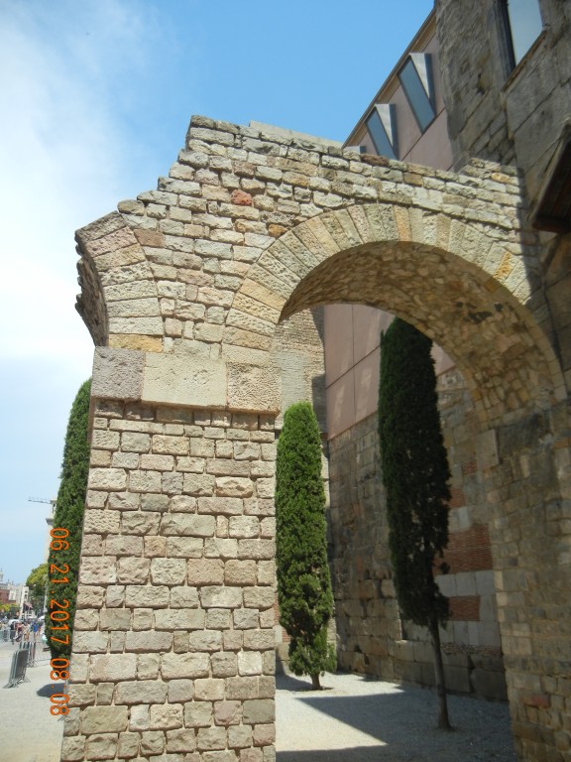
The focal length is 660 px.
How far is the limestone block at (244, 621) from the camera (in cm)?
522.9
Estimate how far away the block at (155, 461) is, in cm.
569.7
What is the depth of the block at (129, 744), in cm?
471.1
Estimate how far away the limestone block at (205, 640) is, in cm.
484.6
